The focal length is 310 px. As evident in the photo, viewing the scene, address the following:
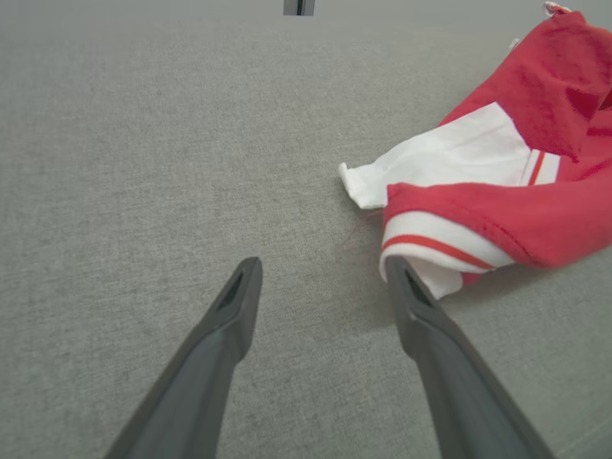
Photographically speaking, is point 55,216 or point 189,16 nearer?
point 55,216

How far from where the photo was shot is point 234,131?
0.210m

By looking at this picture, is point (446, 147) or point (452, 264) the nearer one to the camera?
point (452, 264)

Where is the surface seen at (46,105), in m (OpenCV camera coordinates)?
(-0.168, -0.080, 0.211)

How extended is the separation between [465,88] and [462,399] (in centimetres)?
30.9

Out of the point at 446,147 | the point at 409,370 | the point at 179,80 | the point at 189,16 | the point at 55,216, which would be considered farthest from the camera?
the point at 189,16

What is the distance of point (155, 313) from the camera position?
0.458 feet

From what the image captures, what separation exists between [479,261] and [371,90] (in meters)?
0.193

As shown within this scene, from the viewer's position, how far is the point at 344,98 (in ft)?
0.816

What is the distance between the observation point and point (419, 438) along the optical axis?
0.126 meters

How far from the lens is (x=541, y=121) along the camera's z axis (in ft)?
0.667

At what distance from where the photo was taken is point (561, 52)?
20.9 cm

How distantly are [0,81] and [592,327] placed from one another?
419 millimetres

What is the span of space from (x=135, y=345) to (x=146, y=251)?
44 mm

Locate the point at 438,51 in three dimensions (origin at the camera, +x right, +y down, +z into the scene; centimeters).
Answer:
(14.7, -20.0, 34.2)

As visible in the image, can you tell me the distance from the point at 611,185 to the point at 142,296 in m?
0.246

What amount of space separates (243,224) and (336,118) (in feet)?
0.376

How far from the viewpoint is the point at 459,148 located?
0.199m

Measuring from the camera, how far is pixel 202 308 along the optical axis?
143 mm

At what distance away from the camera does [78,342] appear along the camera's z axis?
13.0 centimetres

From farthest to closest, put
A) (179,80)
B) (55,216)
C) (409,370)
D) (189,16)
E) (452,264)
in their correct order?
(189,16) > (179,80) > (55,216) > (409,370) > (452,264)

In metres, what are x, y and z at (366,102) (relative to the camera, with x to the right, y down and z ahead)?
(0.048, -0.101, 0.249)

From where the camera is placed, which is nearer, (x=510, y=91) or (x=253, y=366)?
(x=253, y=366)
